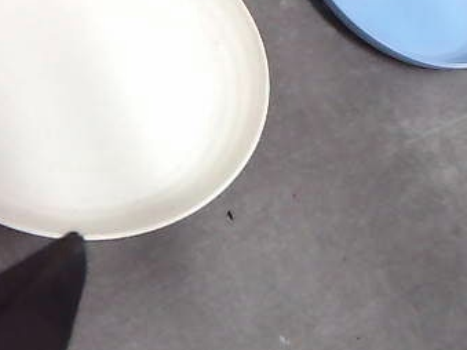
hmm, the white plate located at (73, 66)... left of my hand or right? Reply in plain English.

Left, I think.

Robot, how far forward along the gripper's pointing direction is the white plate located at (73, 66) from your fingertips in cm? Reply in plain English.

Around 23.7cm forward.

